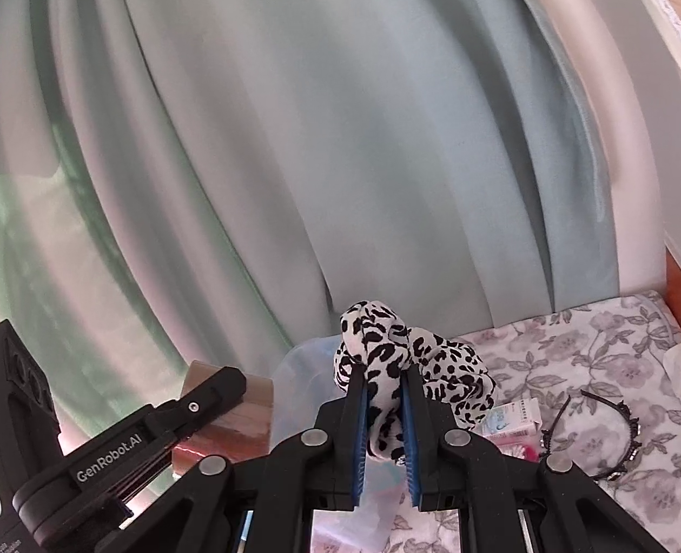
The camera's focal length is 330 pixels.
Operator: Tell me: pixel (311, 501) or pixel (295, 375), which is nearer the camera?
Robot: pixel (311, 501)
Operator: Depth estimate for pixel (429, 98), please.
Robot: approximately 349 mm
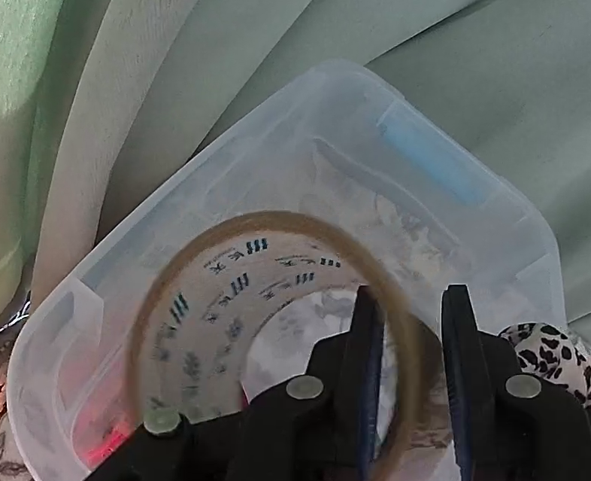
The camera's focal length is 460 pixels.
Operator: Tell me: pixel (467, 189) or pixel (569, 162), which is nearer the camera?
Robot: pixel (467, 189)
Operator: Depth estimate for pixel (274, 98), please.
Robot: approximately 224 mm
